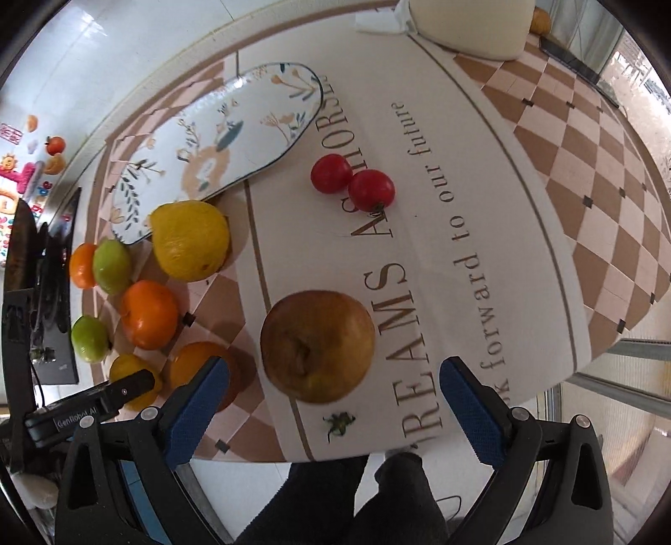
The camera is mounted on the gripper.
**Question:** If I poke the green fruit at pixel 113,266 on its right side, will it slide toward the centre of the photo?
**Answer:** no

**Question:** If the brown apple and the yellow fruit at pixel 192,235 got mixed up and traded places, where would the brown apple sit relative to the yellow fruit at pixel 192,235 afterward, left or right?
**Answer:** left

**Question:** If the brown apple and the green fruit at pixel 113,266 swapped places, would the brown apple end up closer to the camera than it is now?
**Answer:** no

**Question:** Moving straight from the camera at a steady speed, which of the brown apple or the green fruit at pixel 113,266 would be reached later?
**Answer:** the green fruit

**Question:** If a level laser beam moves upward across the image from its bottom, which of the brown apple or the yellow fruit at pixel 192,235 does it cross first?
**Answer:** the brown apple

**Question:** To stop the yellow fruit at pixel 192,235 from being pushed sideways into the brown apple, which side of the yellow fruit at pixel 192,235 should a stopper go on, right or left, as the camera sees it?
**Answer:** right

